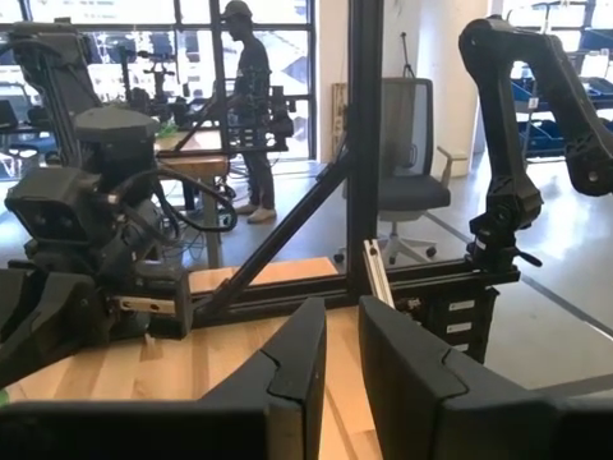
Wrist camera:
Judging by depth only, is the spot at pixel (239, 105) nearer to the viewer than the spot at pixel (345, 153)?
nope
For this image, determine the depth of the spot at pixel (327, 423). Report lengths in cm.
41.6 cm
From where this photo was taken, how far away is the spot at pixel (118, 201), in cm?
29.8 cm
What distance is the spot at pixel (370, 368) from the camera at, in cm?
9.1 cm
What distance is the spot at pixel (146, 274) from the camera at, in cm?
28.8 cm
